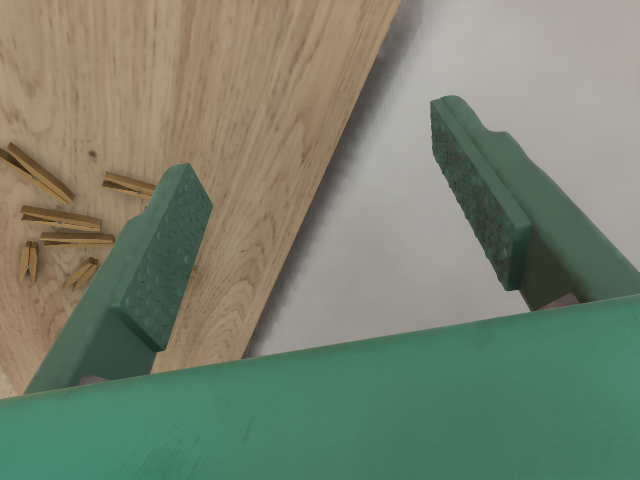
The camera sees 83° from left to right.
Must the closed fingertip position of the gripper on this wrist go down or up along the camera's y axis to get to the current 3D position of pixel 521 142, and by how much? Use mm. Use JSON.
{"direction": "up", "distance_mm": 23}

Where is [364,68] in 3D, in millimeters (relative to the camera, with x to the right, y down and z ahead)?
(41, -159, 336)

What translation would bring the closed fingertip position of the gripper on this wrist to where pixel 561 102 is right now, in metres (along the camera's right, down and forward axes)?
(0.130, -0.039, 0.048)

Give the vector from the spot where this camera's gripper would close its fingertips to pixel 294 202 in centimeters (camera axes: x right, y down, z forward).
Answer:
(-2.8, -1.3, 30.5)

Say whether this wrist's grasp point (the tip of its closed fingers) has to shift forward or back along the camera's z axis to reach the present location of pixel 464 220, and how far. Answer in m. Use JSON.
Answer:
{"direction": "forward", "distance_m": 0.103}

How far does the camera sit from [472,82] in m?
0.251

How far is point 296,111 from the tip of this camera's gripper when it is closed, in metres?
0.234

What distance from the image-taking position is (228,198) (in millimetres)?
423

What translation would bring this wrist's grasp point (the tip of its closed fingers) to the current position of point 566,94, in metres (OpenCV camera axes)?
(0.131, -0.042, 0.046)

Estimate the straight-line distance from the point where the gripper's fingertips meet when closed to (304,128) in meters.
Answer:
0.244

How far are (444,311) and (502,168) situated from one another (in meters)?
0.185

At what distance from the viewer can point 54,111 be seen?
12.34 inches

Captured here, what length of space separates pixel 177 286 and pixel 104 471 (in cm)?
7.4

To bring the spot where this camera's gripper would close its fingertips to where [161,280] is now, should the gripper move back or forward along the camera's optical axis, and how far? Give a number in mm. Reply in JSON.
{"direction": "back", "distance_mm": 36}

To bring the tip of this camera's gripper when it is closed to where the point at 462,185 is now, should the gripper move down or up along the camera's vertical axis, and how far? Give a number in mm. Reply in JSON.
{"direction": "down", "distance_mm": 17}

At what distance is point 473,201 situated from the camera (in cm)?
10.0

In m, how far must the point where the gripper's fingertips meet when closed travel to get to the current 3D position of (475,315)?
0.157

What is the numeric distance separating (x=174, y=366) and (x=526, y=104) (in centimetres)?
73.1

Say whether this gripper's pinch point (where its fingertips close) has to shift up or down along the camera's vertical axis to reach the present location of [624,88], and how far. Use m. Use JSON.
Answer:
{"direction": "up", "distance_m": 0.035}

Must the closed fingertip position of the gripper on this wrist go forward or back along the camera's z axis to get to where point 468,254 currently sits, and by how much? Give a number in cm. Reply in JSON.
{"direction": "forward", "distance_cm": 9.7}
